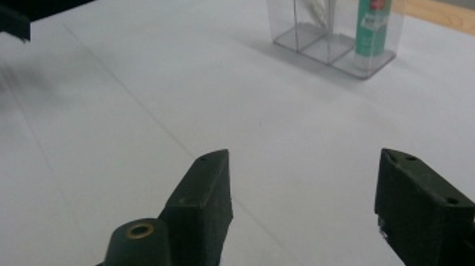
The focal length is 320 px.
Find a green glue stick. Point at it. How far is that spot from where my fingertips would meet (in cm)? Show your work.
Where the fingertips would meet: pixel (300, 179), depth ≈ 11.2 cm
Green glue stick: pixel (372, 7), depth ≈ 24.5 cm
Forward = object depth − fingertip depth = 24.5 − 11.2 = 13.3 cm
Right of the fingertips ≈ 6.8 cm
Down from the fingertips ≈ -12.5 cm
Total distance = √(forward² + right² + down²) = √(13.3² + 6.8² + (-12.5)²) = 19.5 cm
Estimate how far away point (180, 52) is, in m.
0.362
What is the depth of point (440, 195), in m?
0.074
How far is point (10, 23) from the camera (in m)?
0.295
